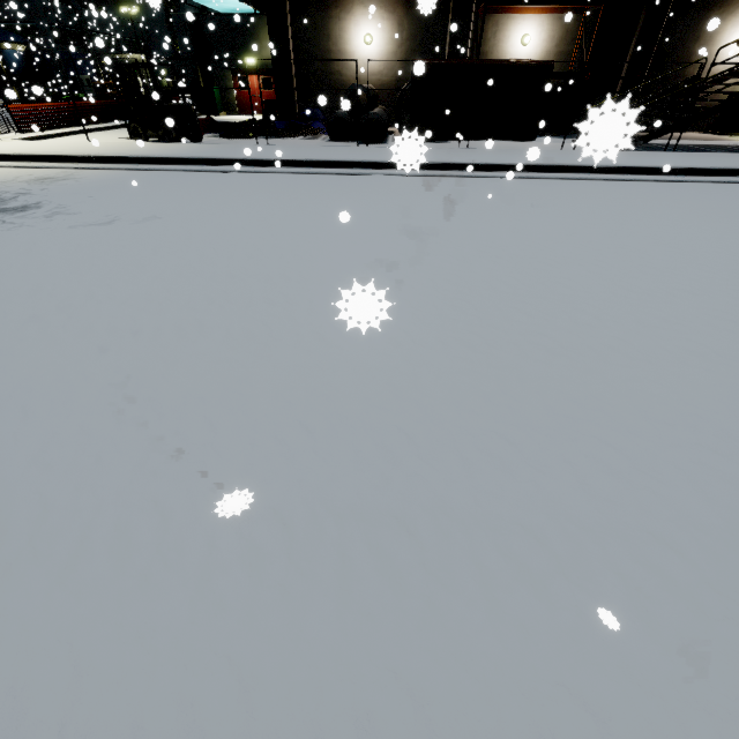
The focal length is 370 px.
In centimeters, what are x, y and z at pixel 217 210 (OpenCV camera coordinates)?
(-271, -283, 659)

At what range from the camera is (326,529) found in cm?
186

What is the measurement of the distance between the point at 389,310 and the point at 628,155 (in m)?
11.5

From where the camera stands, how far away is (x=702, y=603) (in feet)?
5.27

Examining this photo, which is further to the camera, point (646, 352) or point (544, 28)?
point (544, 28)

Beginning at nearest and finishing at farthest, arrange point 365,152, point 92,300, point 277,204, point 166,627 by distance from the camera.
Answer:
point 166,627 < point 92,300 < point 277,204 < point 365,152

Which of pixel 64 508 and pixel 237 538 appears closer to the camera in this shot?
pixel 237 538

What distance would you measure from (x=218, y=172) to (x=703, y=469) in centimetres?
1092

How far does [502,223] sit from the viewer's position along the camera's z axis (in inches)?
240

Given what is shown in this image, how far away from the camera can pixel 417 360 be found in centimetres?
302

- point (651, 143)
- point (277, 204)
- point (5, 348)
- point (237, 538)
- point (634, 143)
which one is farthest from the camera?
point (651, 143)

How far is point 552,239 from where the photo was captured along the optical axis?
5461mm

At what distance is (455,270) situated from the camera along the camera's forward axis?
177 inches

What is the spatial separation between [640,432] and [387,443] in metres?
1.66

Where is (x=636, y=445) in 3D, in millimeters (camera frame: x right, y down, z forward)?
(1679, 475, 2320)

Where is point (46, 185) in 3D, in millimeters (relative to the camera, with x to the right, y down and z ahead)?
(-7104, -4054, 8133)

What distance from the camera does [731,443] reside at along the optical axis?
7.69ft

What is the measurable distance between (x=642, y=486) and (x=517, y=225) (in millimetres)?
5016

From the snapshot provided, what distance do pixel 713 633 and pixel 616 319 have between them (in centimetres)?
277

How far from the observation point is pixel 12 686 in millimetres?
1369

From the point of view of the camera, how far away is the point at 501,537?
6.03 feet

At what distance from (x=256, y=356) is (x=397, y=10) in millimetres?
20239

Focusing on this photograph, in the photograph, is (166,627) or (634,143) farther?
(634,143)
